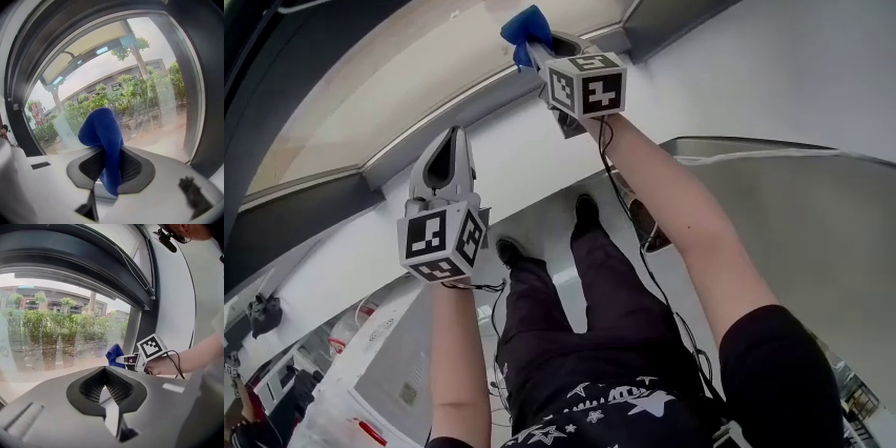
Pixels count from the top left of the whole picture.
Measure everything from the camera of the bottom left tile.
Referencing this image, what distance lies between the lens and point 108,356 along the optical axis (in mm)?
289

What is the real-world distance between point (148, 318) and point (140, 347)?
322 millimetres

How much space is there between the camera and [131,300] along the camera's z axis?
30.9 cm

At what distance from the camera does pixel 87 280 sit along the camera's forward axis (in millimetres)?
159

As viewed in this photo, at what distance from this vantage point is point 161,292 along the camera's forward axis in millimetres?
373

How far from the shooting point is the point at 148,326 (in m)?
0.434

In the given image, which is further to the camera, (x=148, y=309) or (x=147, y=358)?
(x=148, y=309)

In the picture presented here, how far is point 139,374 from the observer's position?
7.6cm

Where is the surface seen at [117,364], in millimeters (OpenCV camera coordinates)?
(26, 131, 283)

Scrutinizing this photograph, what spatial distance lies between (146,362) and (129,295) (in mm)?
267

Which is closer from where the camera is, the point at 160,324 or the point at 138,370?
the point at 138,370

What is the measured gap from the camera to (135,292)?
0.748 ft

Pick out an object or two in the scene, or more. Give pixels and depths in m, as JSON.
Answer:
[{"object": "cloth", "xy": [115, 353], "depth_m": 0.281}]

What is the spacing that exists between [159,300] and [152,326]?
19.3 cm

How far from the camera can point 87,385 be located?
0.204ft

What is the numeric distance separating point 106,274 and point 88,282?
71mm

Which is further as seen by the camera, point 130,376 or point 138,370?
point 138,370

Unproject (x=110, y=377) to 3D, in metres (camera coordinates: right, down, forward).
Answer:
(-0.002, 0.064, 0.091)
